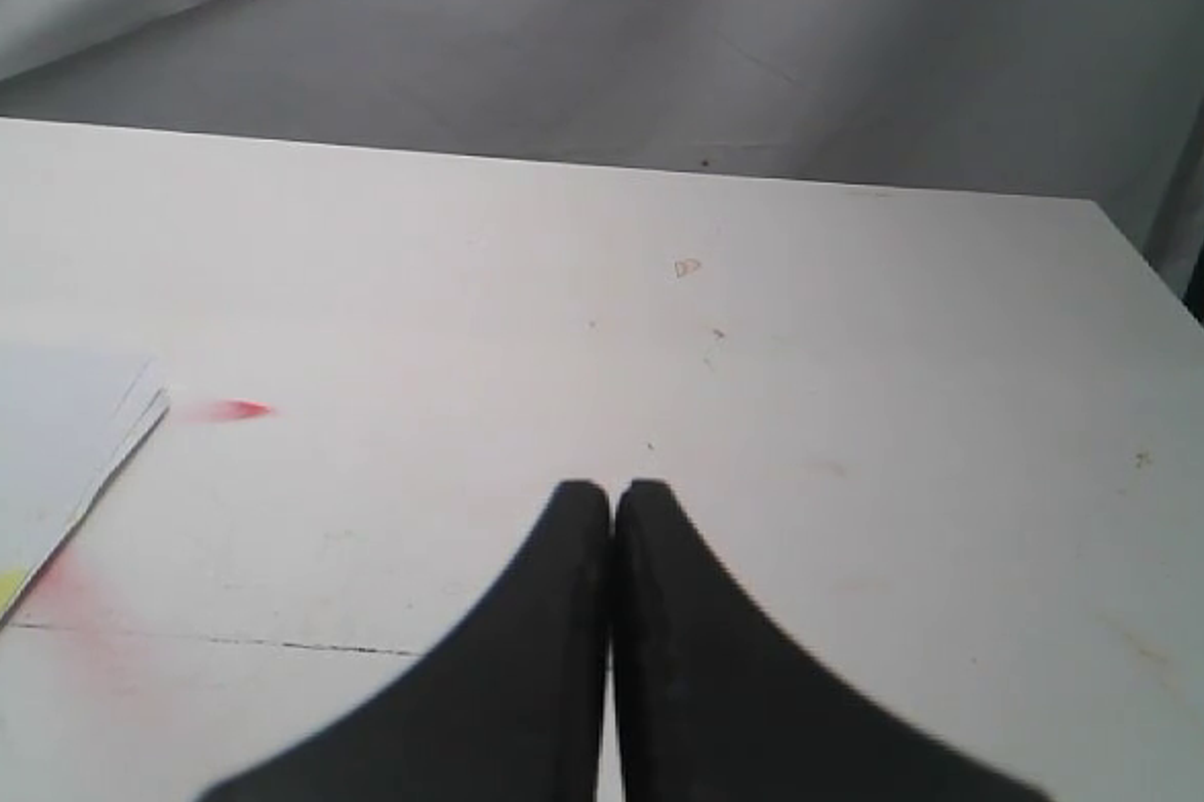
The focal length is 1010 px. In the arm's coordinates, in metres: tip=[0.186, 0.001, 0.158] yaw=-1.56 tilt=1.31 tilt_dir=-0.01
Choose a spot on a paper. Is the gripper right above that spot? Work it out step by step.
Paper: at (27, 468)
Spot straight below the gripper: below the picture
Gap right in the picture: about -0.204 m
Gap up in the picture: about 0.208 m
Picture right, in the arm's axes = (cos(yaw), sin(yaw)) = (cos(-1.56), sin(-1.56)) = (0.011, -1.000)
Picture up, in the arm's axes = (-sin(yaw), cos(yaw)) = (1.000, 0.011)
Move = gap right * picture right + gap up * picture up = -0.204 * (0.011, -1.000) + 0.208 * (1.000, 0.011) = (0.206, 0.206) m
Goal = tip + move = (0.186, 0.001) + (0.206, 0.206) = (0.392, 0.207) m
Length of the move = sqrt(0.206^2 + 0.206^2) = 0.291 m
Lined up (within 0.02 m)? 0.291 >= 0.02, so no
